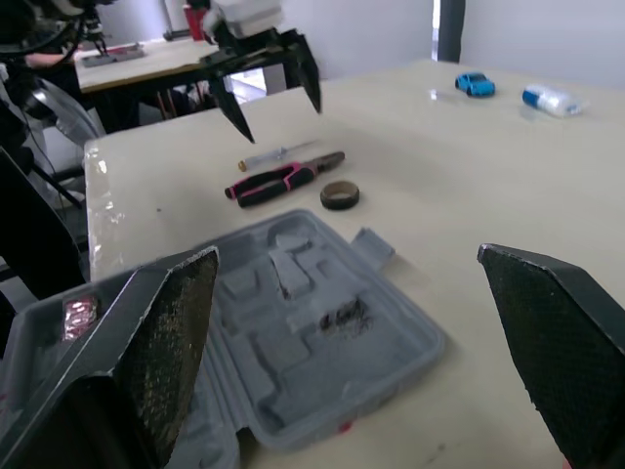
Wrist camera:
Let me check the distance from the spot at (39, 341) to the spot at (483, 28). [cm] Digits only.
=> 95.0
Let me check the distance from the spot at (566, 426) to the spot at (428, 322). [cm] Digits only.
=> 16.3
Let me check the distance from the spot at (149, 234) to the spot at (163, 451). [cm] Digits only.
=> 36.3
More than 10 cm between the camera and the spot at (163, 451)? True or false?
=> false
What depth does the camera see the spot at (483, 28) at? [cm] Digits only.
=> 82.0
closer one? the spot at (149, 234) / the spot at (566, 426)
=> spot at (566, 426)
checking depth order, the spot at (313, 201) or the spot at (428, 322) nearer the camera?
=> spot at (428, 322)
